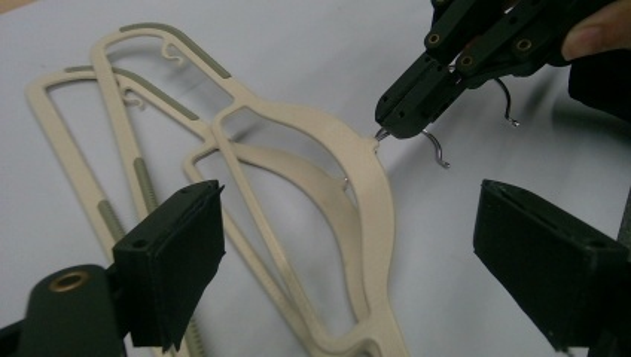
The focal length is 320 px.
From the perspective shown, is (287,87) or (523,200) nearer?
(523,200)

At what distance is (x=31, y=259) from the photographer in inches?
6.69

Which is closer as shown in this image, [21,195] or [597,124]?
[21,195]

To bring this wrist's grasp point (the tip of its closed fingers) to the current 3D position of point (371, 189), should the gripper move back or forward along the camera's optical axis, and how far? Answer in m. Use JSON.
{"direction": "forward", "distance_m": 0.046}

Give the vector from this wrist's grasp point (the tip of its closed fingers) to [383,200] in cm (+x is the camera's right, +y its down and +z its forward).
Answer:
(2.3, 0.3, 4.4)

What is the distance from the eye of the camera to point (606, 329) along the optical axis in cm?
6.4

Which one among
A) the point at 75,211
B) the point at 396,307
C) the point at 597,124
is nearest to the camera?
the point at 396,307

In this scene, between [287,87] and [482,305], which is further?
[287,87]

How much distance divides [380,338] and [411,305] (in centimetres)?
2.6

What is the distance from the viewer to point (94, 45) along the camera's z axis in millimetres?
268

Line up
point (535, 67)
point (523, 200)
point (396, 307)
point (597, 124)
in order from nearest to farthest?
point (523, 200), point (535, 67), point (396, 307), point (597, 124)

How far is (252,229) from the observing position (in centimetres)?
18.5

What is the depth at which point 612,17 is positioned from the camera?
0.124 meters

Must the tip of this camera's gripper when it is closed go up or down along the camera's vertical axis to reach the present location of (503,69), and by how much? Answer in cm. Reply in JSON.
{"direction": "up", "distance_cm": 5.6}

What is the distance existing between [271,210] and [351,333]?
80 mm

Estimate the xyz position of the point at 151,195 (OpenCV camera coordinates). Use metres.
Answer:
(-0.099, 0.010, 0.193)

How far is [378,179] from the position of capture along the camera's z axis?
159mm

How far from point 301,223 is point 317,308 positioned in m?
0.048

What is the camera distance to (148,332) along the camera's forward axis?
0.067 meters

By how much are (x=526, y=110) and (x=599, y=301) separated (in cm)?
22.8

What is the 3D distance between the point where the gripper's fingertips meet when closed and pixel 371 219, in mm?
49

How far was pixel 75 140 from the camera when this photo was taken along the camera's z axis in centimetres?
21.6

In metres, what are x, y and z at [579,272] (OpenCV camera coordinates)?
(0.052, 0.019, 0.063)

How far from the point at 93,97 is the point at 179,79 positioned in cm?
6.3

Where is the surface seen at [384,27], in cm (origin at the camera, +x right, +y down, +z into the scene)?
(6.6, -14.4, 30.7)

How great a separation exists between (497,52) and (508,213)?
0.093 meters

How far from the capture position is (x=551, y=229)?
0.070 meters
